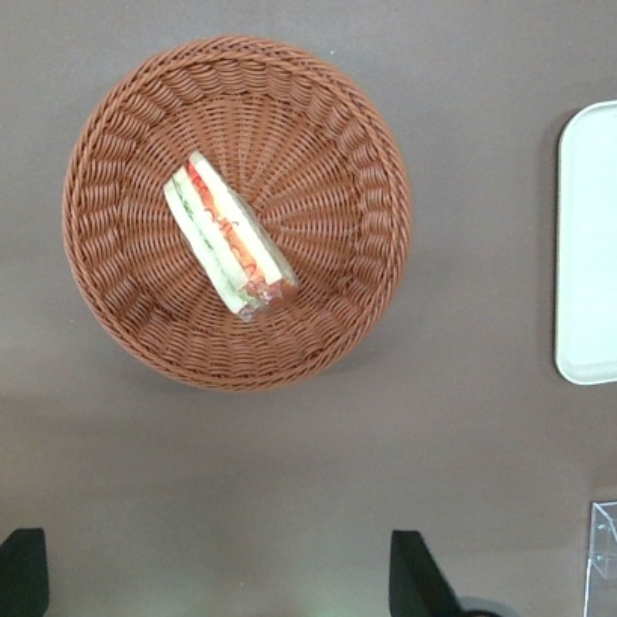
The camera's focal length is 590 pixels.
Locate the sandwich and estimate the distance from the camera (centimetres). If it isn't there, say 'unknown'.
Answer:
(228, 236), 45.0 cm
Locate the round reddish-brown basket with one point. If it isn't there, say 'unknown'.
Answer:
(331, 141)
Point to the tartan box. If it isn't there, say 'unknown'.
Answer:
unknown
